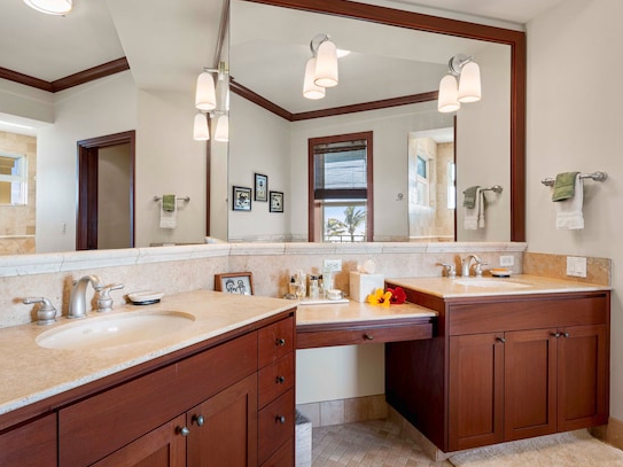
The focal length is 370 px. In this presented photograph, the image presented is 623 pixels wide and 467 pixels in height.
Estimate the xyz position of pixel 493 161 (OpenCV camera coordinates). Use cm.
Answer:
(127, -50, 267)

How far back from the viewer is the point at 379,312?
1.89m

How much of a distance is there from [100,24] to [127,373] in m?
1.26

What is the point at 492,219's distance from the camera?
2662mm

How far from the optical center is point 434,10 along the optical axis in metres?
2.51

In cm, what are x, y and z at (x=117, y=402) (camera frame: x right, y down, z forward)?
(-45, 39, 84)

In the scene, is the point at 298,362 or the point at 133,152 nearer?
the point at 133,152

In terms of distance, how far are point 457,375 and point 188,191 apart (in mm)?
1621

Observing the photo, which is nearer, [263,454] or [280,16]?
[263,454]

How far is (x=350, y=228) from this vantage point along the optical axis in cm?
231

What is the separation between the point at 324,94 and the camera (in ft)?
7.42

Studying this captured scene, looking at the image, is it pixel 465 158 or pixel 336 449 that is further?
pixel 465 158

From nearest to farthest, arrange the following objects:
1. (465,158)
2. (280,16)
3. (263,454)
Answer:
(263,454), (280,16), (465,158)

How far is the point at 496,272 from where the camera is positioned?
8.16ft

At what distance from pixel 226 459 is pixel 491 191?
236 cm

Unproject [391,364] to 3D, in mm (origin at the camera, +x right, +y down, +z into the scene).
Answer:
(493, 811, 2333)

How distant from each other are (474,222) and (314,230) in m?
1.14

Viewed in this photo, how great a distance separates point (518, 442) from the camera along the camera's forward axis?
2074mm

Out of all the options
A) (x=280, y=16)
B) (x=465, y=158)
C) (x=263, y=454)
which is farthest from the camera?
(x=465, y=158)

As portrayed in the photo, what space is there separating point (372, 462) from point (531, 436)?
0.84m

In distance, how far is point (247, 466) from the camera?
4.24ft

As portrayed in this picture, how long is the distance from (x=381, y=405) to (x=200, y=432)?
1.63 meters

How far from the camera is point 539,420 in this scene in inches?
79.1
